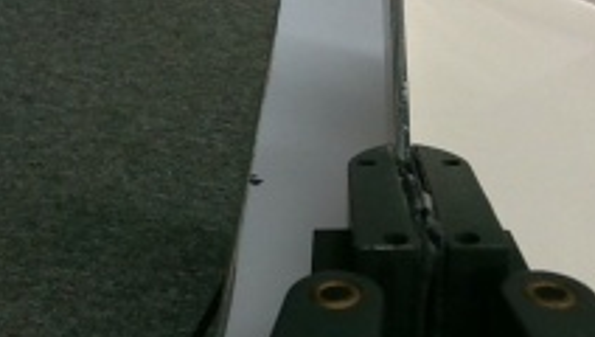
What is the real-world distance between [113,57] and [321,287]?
38.12 inches

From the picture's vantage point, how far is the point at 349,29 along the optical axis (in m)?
0.209

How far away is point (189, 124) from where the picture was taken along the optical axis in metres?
0.947

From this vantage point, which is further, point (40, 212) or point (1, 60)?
point (1, 60)

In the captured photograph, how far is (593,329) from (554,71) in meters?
0.130

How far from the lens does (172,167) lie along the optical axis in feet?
2.957

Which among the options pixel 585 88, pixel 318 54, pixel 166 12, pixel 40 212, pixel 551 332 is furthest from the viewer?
pixel 166 12

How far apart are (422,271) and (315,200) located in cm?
9.7

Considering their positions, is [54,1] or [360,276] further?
[54,1]

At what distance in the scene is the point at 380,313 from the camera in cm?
6.7

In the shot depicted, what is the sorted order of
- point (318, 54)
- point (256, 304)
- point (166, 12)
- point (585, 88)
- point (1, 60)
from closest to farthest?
1. point (256, 304)
2. point (585, 88)
3. point (318, 54)
4. point (1, 60)
5. point (166, 12)

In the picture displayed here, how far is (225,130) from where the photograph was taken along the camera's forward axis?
0.957 meters

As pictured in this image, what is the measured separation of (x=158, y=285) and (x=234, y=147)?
243 millimetres

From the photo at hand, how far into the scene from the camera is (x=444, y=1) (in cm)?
17.2

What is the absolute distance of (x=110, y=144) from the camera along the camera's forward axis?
895 mm

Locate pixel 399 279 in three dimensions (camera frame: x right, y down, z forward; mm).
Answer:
(13, 14, 76)

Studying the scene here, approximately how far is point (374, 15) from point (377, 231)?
15.1cm

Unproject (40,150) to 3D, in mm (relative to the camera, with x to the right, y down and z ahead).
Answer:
(-348, -26, 866)

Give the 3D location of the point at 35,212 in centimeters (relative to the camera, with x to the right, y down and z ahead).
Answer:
(-33.6, 5.6, 82.1)

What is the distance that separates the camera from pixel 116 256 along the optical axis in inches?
32.07

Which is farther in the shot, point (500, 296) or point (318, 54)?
point (318, 54)

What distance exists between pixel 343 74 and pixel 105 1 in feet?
3.063

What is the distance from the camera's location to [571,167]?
163 millimetres
